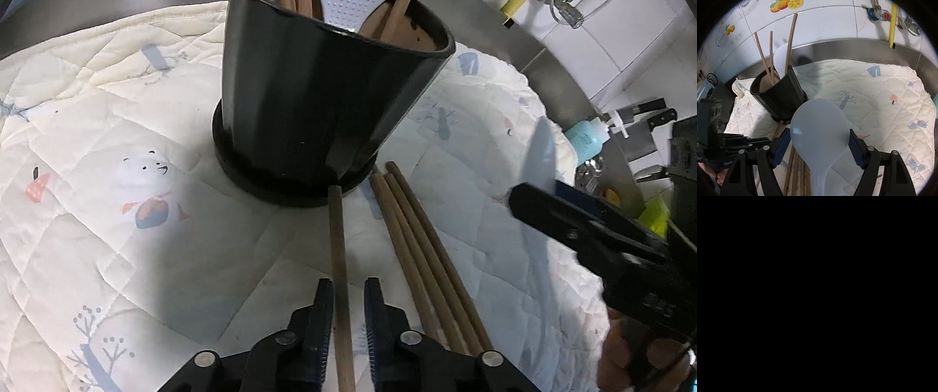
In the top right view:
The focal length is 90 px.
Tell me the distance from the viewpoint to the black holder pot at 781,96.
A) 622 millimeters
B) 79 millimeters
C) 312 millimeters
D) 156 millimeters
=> D
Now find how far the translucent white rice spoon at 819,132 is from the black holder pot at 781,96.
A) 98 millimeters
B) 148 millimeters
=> A
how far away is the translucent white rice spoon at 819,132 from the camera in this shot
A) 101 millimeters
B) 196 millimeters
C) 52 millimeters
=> A
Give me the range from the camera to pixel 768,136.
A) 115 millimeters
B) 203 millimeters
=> B
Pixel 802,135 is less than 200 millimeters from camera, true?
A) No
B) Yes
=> B
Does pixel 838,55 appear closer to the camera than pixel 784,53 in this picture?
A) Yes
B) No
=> B
